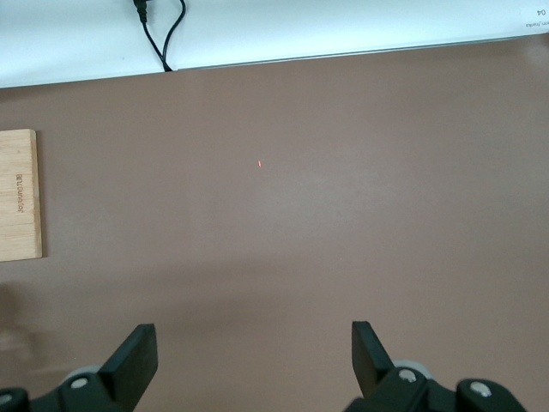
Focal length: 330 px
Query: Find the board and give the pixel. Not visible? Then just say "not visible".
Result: (19, 194)
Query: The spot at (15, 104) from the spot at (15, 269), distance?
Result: 31.2 cm
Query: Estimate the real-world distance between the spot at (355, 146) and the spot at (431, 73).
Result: 20.6 cm
